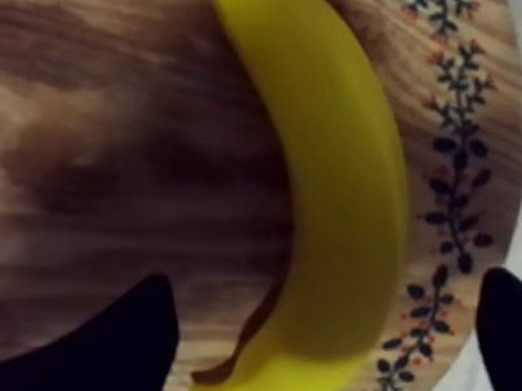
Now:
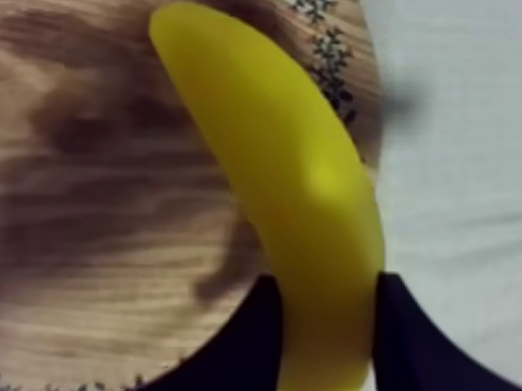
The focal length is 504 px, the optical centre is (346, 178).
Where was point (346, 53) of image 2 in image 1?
[484, 84]
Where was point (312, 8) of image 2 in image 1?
[439, 10]
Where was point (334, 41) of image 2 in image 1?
[469, 65]
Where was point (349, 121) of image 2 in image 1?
[479, 185]
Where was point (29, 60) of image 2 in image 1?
out of view
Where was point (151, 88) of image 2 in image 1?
[181, 124]
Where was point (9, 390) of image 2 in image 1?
out of view
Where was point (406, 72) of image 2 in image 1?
out of view
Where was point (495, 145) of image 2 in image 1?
out of view
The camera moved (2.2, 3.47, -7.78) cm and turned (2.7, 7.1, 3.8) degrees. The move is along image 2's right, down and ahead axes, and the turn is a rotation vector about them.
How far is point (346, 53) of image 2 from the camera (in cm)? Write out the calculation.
Same point in image 1: (484, 84)
Lens distortion: too large to triangulate
Depth ≈ 23.0 cm
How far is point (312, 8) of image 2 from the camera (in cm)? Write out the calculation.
Same point in image 1: (439, 10)
Lens distortion: too large to triangulate
Depth ≈ 21.9 cm
